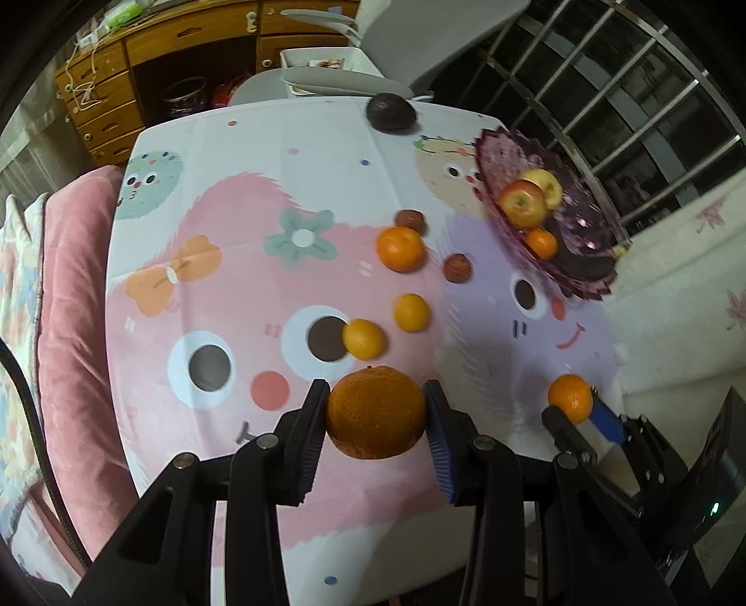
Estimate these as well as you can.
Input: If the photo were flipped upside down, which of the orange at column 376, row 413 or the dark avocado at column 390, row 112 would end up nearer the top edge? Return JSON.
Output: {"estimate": "the orange"}
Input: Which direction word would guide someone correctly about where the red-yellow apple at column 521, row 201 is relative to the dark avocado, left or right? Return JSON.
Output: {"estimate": "right"}
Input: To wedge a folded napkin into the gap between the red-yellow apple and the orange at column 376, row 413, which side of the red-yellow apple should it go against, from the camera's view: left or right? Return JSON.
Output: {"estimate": "left"}
